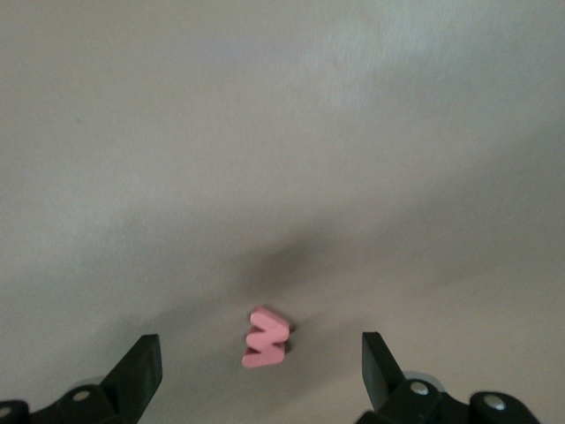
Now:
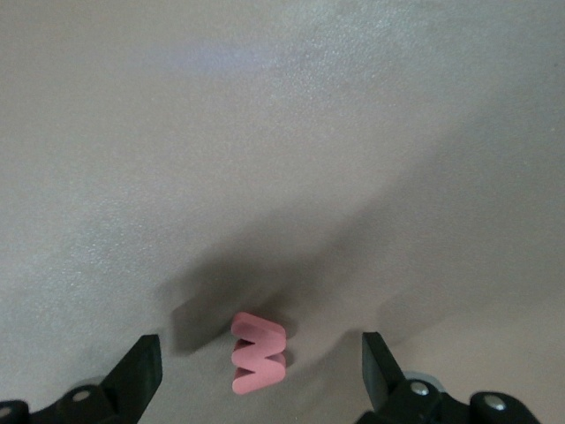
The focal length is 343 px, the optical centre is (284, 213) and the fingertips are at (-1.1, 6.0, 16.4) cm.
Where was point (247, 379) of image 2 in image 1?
[254, 357]
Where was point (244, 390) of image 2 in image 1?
[251, 365]
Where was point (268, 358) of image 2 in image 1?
[273, 344]
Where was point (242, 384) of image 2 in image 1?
[250, 360]
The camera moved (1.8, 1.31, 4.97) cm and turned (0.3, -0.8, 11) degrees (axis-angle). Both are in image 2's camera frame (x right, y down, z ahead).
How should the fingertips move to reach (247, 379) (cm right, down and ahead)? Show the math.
In image 1: (254, 357)
Lens distortion: small
Corrected for the turn = (254, 357) rotated by (-0.3, 0.8, -11) degrees = (287, 362)
Shift in x = 287 - 247 = 40 px
Pixels from centre = 287 - 284 = 3 px
Depth = (focal length * move right - pixels from centre * move ahead) / shift = (343 * 1.8 - 3 * 4.97) / 40 = (617.4 - 14.91) / 40 = 602.49 / 40 = 15.1 cm
Right of the camera = (x - centre x) * depth / focal length = (247 - 284) * 15.1 / 343 = -1.6 cm
Down from the camera = (y - centre y) * depth / focal length = (379 - 213) * 15.1 / 343 = 7.3 cm
From the fingertips = (right, down, depth) - fingertips = (-1.6, 7.3, 15.1) - (-1.1, 6.0, 16.4) = (-0.5, 1.3, -1.3) cm
Would the fingertips close on that exact spot? maybe
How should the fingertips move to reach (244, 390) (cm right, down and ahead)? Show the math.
In image 1: (251, 365)
Lens distortion: small
Corrected for the turn = (251, 365) rotated by (-0.3, 0.8, -11) degrees = (286, 370)
Shift in x = 286 - 244 = 42 px
Pixels from centre = 286 - 284 = 2 px
Depth = (focal length * move right - pixels from centre * move ahead) / shift = (343 * 1.8 - 2 * 4.97) / 42 = (617.4 - 9.94) / 42 = 607.46 / 42 = 14.5 cm
Right of the camera = (x - centre x) * depth / focal length = (244 - 284) * 14.5 / 343 = -1.7 cm
Down from the camera = (y - centre y) * depth / focal length = (390 - 213) * 14.5 / 343 = 7.5 cm
From the fingertips = (right, down, depth) - fingertips = (-1.7, 7.5, 14.5) - (-1.1, 6.0, 16.4) = (-0.6, 1.5, -1.9) cm
Would the fingertips close on that exact spot? maybe
